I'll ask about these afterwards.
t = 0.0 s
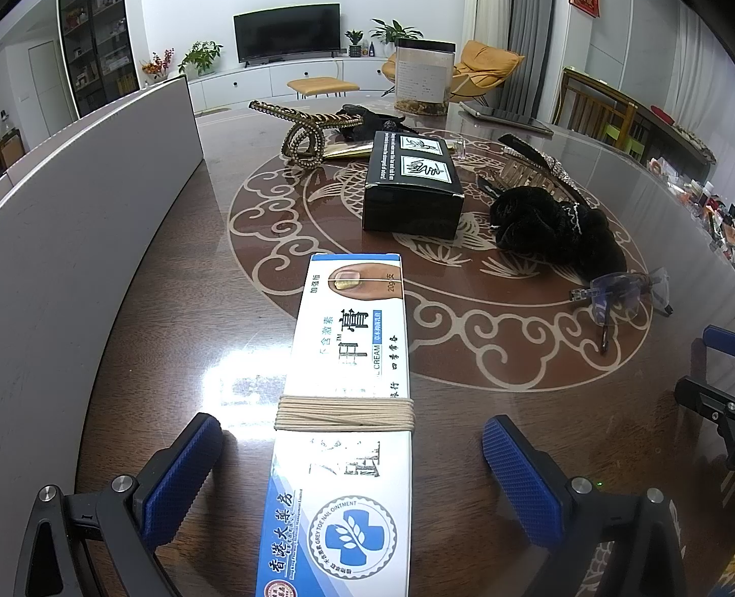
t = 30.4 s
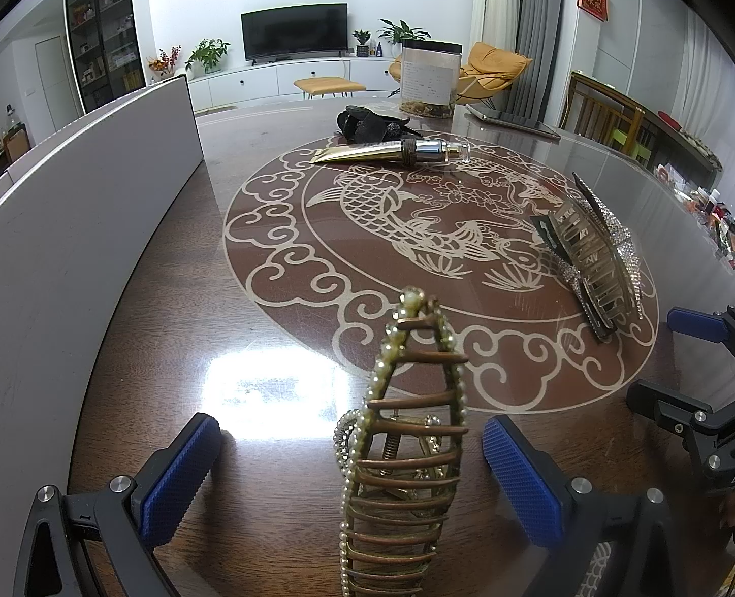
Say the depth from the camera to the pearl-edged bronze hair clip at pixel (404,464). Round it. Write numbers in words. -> Seven centimetres
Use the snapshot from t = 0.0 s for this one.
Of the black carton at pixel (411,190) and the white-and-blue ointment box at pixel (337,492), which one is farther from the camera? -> The black carton
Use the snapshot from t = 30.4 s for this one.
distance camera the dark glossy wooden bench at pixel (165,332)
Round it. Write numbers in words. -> Fourteen centimetres
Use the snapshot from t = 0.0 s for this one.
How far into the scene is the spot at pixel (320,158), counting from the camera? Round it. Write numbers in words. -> Twenty-seven centimetres
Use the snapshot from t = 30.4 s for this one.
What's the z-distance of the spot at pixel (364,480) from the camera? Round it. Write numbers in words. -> Seven centimetres
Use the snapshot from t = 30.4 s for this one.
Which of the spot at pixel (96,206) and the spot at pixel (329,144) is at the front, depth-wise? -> The spot at pixel (96,206)
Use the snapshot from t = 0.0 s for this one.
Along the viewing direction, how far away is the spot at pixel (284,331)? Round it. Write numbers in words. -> Fifteen centimetres
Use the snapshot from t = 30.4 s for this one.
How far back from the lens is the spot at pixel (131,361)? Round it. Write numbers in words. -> Thirteen centimetres
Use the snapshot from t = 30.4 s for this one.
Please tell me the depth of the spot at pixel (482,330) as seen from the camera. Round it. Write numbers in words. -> Fifteen centimetres
